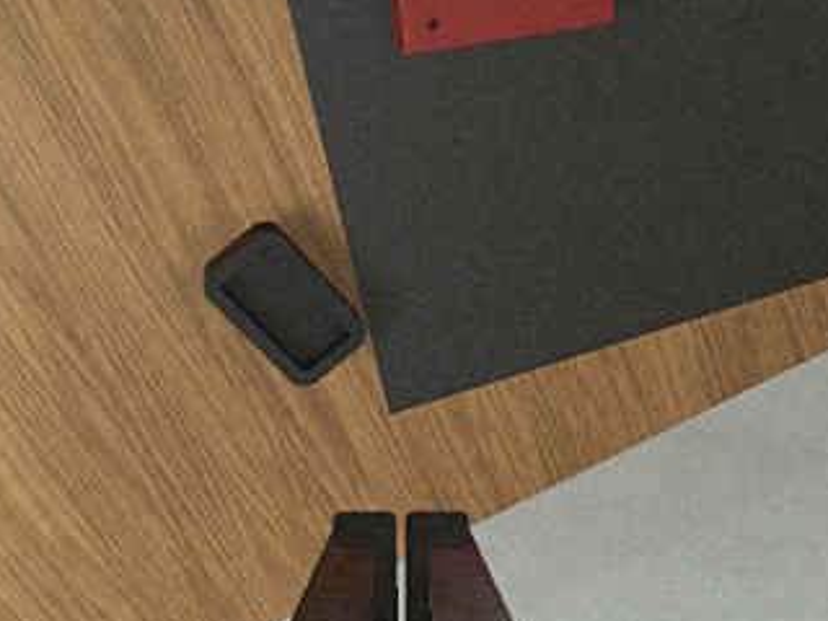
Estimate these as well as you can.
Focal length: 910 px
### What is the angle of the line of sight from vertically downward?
29°

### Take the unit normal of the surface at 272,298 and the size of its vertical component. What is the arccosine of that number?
0°

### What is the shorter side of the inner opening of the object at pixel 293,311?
31 millimeters

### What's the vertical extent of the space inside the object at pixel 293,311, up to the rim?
8 millimeters

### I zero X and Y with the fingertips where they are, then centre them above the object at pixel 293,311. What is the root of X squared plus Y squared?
122 millimeters

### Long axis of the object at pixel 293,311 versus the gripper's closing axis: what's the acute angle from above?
53°

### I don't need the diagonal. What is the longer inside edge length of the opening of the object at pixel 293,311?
65 millimeters

